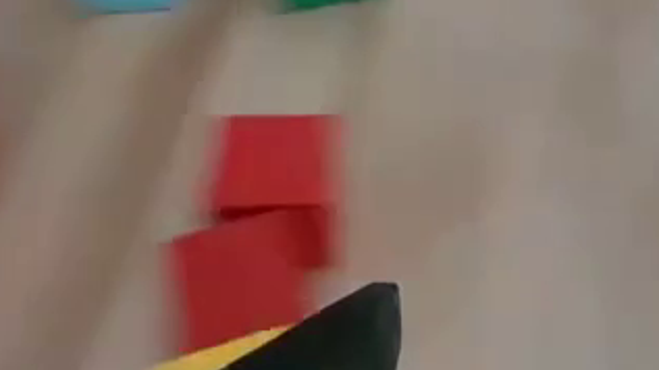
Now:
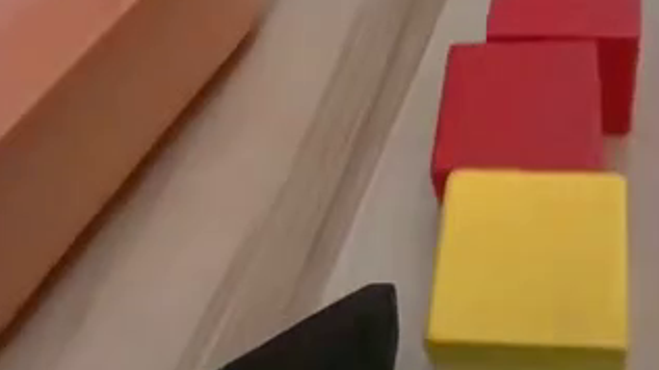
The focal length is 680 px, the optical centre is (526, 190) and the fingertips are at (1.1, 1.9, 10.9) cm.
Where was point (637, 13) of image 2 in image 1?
[336, 179]
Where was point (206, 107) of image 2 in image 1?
out of view
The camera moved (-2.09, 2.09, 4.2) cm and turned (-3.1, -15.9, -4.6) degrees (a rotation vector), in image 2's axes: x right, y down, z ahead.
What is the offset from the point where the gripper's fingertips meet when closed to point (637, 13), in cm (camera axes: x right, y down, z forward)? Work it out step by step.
Same point in image 1: (336, 179)
Lens distortion: small
With the camera's turn undone = (336, 179) rotated by (3.1, 15.9, 4.6) degrees = (532, 136)
Disparity in y = 136 - 13 = 123 px
Pixels from centre = 136 - 190 = -54 px
Depth = (focal length · move down - pixels from centre · move ahead) / disparity = (680 · 2.09 - (-54) · 4.2) / 123 = (1421.2 - (-226.8)) / 123 = 1648 / 123 = 13.4 cm
Right of the camera = (x - centre x) · depth / focal length = (637 - 526) · 13.4 / 680 = 2.2 cm
Down from the camera = (y - centre y) · depth / focal length = (13 - 190) · 13.4 / 680 = -3.5 cm
Offset = (right, down, depth) - fingertips = (2.2, -3.5, 13.4) - (1.1, 1.9, 10.9) = (1.1, -5.4, 2.5) cm
Would the fingertips close on that exact spot? no
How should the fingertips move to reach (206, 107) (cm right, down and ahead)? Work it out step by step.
Same point in image 1: out of view, so can't triangulate
Estimated depth ≈ 16.2 cm
Right of the camera = (x - centre x) · depth / focal length = (206 - 526) · 16.2 / 680 = -7.6 cm
Down from the camera = (y - centre y) · depth / focal length = (107 - 190) · 16.2 / 680 = -2.0 cm
Offset = (right, down, depth) - fingertips = (-7.6, -2.0, 16.2) - (1.1, 1.9, 10.9) = (-8.7, -3.9, 5.3) cm
Would the fingertips close on that exact spot? no
